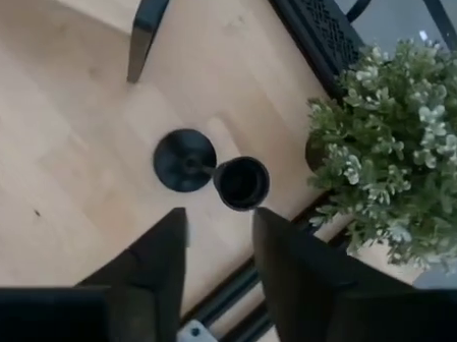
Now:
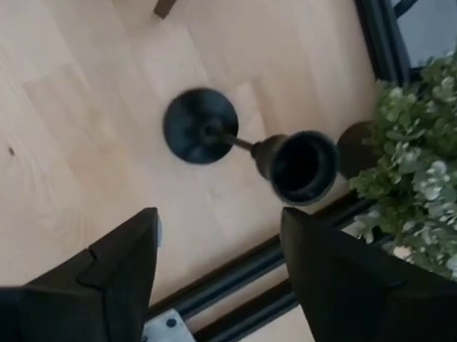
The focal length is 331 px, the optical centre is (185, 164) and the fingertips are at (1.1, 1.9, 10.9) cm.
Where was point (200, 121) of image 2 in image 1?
[181, 157]
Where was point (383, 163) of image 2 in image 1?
[325, 161]
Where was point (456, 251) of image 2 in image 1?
[388, 220]
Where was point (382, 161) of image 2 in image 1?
[324, 160]
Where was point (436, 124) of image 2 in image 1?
[353, 124]
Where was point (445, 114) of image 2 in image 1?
[358, 115]
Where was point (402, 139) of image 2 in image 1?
[334, 140]
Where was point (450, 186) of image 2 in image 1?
[370, 170]
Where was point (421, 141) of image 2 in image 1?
[351, 138]
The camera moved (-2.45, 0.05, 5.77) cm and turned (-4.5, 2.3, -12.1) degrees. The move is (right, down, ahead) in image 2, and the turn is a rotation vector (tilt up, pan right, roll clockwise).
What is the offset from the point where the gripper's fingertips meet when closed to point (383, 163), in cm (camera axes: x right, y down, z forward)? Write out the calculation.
Match in image 1: (325, 161)
Lens distortion: small
Corrected for the turn = (325, 161) rotated by (4.5, -2.3, 12.1) degrees = (310, 163)
Parallax in x = 310 - 383 = -73 px
Pixels from centre = 310 - 185 = 125 px
Depth = (focal length * move right - pixels from centre * move ahead) / parallax = (331 * (-2.45) - 125 * 5.77) / (-73) = (-810.95 - 721.25) / (-73) = -1532.2 / (-73) = 21.0 cm
Right of the camera = (x - centre x) * depth / focal length = (383 - 185) * 21.0 / 331 = 12.6 cm
Down from the camera = (y - centre y) * depth / focal length = (163 - 164) * 21.0 / 331 = -0.1 cm
Offset = (right, down, depth) - fingertips = (12.6, -0.1, 21.0) - (1.1, 1.9, 10.9) = (11.5, -2.0, 10.1) cm
Between the fingers? no
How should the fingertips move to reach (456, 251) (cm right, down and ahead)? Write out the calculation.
Match in image 1: (388, 220)
Lens distortion: small
Corrected for the turn = (388, 220) rotated by (4.5, -2.3, 12.1) degrees = (355, 231)
Parallax in x = 355 - 456 = -101 px
Pixels from centre = 355 - 185 = 170 px
Depth = (focal length * move right - pixels from centre * move ahead) / parallax = (331 * (-2.45) - 170 * 5.77) / (-101) = (-810.95 - 980.9) / (-101) = -1791.85 / (-101) = 17.7 cm
Right of the camera: about 14.7 cm
Down from the camera: about 4.8 cm
Offset = (right, down, depth) - fingertips = (14.7, 4.8, 17.7) - (1.1, 1.9, 10.9) = (13.6, 2.9, 6.8) cm
Between the fingers? no
